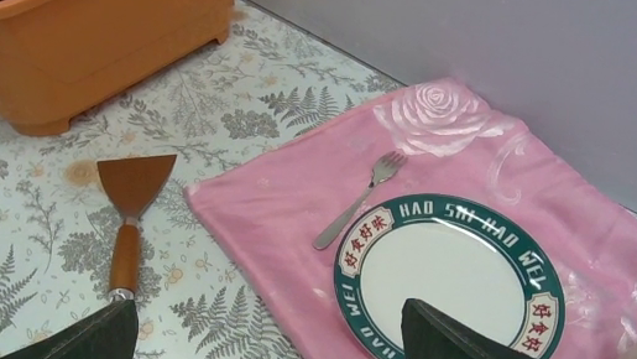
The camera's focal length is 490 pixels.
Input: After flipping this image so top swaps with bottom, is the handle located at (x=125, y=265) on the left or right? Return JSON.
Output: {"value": "left"}
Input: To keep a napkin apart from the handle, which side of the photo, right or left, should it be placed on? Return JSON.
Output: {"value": "right"}
